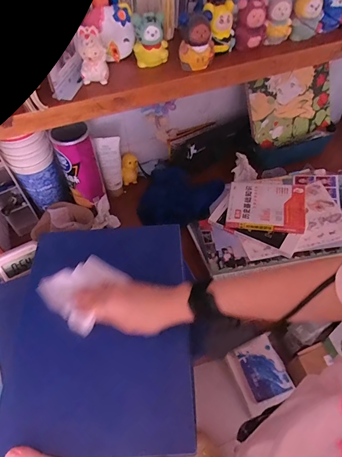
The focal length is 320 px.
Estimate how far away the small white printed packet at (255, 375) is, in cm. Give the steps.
Edges: (245, 344), (274, 404)
True size ~ 25.4 cm
Size in the image = sqrt((274 - 245)**2 + (404 - 344)**2) = 67 px
Depth = focal length * true size / size in the image = 320 * 25.4 / 67 = 121.3 cm
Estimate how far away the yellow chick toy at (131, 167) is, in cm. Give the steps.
Edges: (127, 152), (128, 185)
True size ~ 7.6 cm
Size in the image = sqrt((128 - 127)**2 + (185 - 152)**2) = 33 px
Depth = focal length * true size / size in the image = 320 * 7.6 / 33 = 73.7 cm
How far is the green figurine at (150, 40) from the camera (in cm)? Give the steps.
Edges: (147, 12), (152, 67)
True size ~ 6.2 cm
Size in the image = sqrt((152 - 147)**2 + (67 - 12)**2) = 55 px
Depth = focal length * true size / size in the image = 320 * 6.2 / 55 = 36.1 cm
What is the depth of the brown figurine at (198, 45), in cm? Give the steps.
Edges: (196, 13), (196, 71)
True size ~ 6.6 cm
Size in the image = 71 - 13 = 58 px
Depth = focal length * true size / size in the image = 320 * 6.6 / 58 = 36.4 cm
